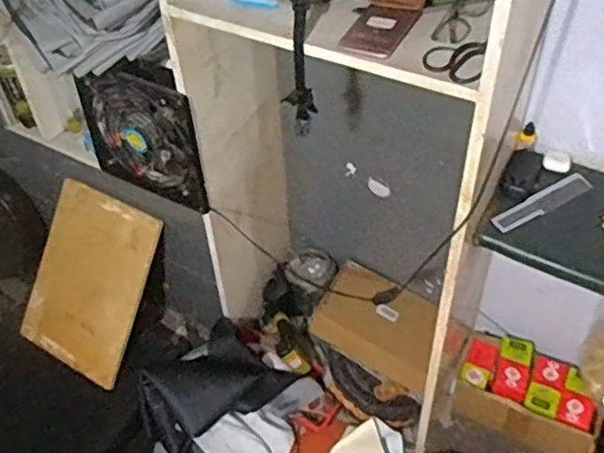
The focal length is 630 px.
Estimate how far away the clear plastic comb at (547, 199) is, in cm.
102.8
